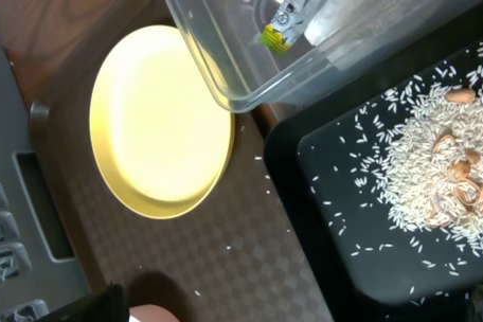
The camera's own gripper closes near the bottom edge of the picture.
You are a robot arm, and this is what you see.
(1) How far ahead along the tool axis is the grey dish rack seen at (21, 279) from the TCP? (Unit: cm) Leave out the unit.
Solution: 22.7
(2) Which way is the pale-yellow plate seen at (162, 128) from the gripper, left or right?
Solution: left
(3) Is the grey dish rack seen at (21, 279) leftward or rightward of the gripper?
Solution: left
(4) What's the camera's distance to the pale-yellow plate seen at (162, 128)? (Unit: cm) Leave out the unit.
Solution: 35.1
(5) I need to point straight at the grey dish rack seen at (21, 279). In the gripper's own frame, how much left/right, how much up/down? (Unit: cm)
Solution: 30.0 left, 17.5 down
